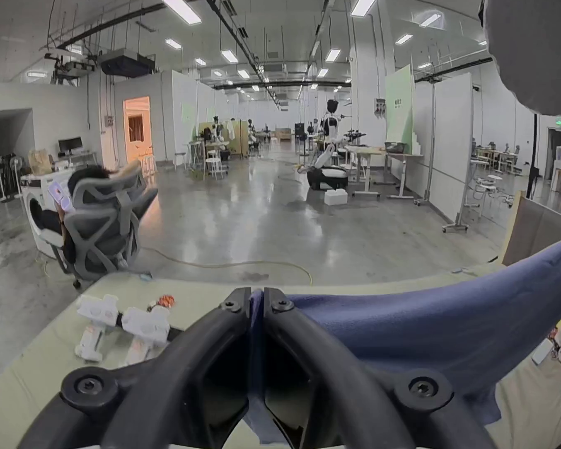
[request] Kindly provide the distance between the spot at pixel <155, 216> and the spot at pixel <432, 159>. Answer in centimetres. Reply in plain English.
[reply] The segment joining the spot at pixel <155, 216> and the spot at pixel <432, 159> has a length of 395.1 cm.
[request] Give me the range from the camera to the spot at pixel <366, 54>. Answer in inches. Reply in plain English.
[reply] The spot at pixel <366, 54> appears at a camera distance of 175.5 in.
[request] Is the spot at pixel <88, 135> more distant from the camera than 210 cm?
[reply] yes
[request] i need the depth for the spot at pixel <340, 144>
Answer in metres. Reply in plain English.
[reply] The distance from the camera to the spot at pixel <340, 144> is 3.957 m.
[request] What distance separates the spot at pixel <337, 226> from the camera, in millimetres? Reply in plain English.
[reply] The z-distance from the camera to the spot at pixel <337, 226> is 2567 mm.
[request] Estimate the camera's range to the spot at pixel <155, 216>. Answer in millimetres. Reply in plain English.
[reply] Measured from the camera, the spot at pixel <155, 216> is 2891 mm away.
